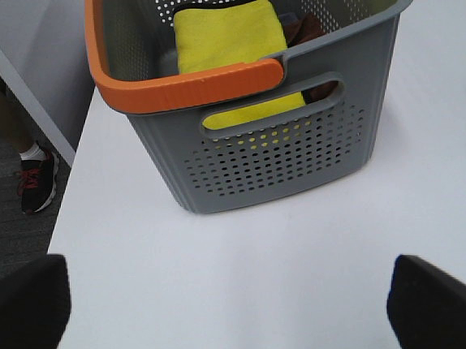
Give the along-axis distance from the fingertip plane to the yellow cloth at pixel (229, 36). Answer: 0.427 m
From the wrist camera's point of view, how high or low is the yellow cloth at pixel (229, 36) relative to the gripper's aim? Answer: Up by 0.058 m
